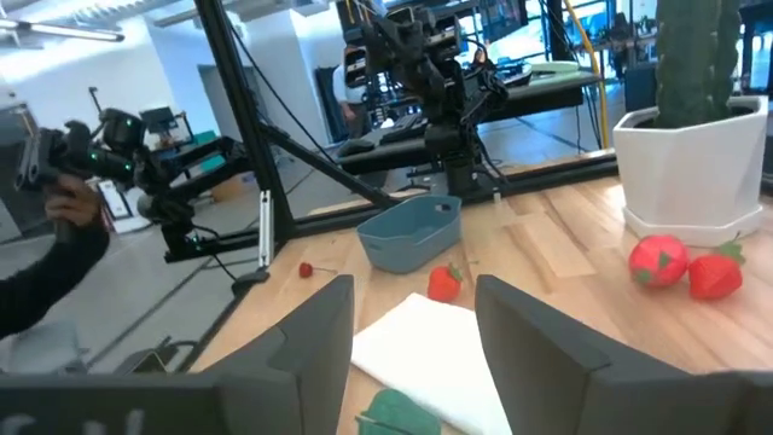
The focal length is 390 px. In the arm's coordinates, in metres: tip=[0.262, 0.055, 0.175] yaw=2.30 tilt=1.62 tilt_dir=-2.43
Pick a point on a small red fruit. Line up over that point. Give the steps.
Small red fruit: pixel (443, 288)
Spot straight below the gripper: below the picture
Gap right in the picture ≈ 0.015 m
Gap up in the picture ≈ 0.300 m
Picture right, in the arm's axes = (cos(yaw), sin(yaw)) = (cos(2.30), sin(2.30)) = (-0.666, 0.746)
Picture up, in the arm's axes = (-sin(yaw), cos(yaw)) = (-0.746, -0.666)
Move = gap right × picture right + gap up × picture up = 0.015 × (-0.666, 0.746) + 0.300 × (-0.746, -0.666) = (-0.234, -0.189) m
New position = tip + move = (0.262, 0.055) + (-0.234, -0.189) = (0.028, -0.134) m
Distance to move = √((-0.234)² + (-0.189)²) = 0.301 m
Lined up to begin with (within 0.02 m)? 0.301 ≥ 0.02, so no
